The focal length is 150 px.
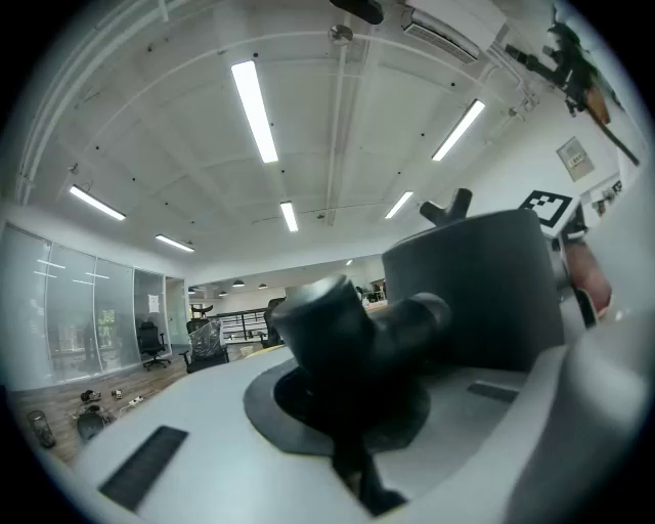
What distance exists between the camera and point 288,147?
2.38m

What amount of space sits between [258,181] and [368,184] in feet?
8.57

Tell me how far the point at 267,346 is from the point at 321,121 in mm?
3818

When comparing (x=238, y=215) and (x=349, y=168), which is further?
(x=238, y=215)

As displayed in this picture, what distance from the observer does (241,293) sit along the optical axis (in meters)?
5.73

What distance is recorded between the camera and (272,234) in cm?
497.4

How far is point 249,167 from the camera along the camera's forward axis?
2.63 m

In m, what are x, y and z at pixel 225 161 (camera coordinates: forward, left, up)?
(2.325, 1.973, 1.935)

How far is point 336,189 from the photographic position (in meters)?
3.59

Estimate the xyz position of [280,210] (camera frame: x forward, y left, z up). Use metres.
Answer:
(4.200, 1.366, 1.481)

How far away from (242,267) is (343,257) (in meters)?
3.38

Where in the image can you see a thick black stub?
(343,328)

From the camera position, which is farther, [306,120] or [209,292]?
[209,292]

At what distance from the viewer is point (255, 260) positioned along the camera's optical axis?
4791mm

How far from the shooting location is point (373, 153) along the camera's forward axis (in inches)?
101.75

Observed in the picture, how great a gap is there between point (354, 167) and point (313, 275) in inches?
164.43

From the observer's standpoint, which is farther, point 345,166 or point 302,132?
point 345,166

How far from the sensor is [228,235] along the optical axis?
4.80m
